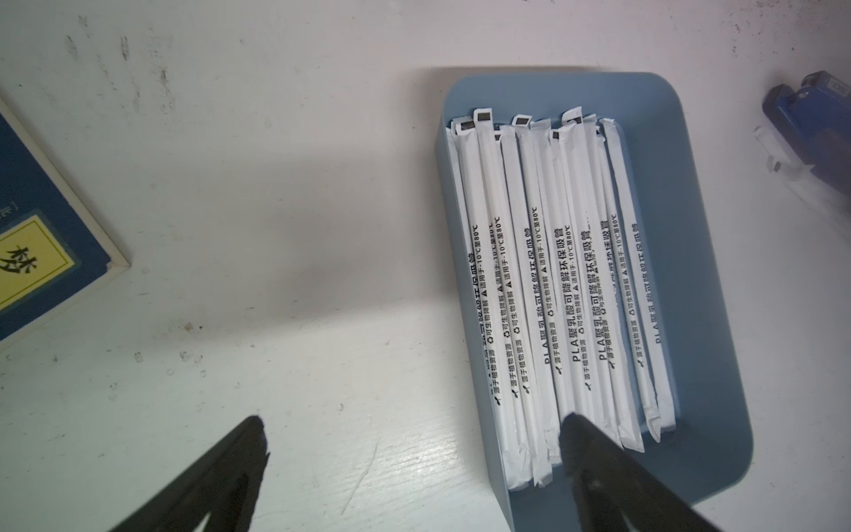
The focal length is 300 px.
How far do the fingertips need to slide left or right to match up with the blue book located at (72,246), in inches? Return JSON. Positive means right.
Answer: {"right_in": -7.1}
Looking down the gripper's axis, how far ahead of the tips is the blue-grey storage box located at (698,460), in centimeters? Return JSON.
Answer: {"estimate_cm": 6.8}
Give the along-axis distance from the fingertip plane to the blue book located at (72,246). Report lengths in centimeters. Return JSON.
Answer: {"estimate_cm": 7.8}
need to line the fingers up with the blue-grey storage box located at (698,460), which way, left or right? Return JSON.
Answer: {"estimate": "right"}
